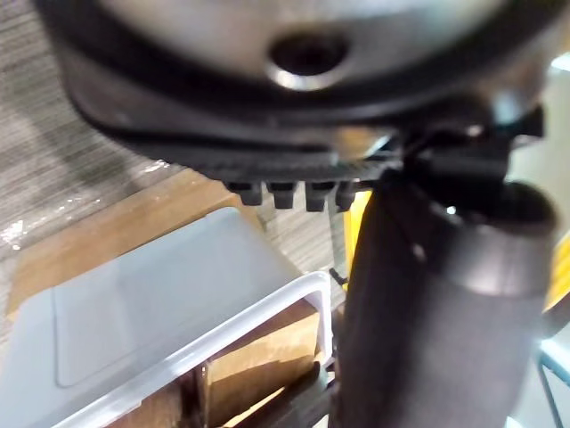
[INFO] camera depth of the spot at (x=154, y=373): 34.6 cm
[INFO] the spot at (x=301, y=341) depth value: 45.3 cm
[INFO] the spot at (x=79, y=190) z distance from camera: 65.1 cm
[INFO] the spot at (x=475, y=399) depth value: 5.2 cm
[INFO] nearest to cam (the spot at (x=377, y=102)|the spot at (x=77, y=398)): The spot at (x=377, y=102)
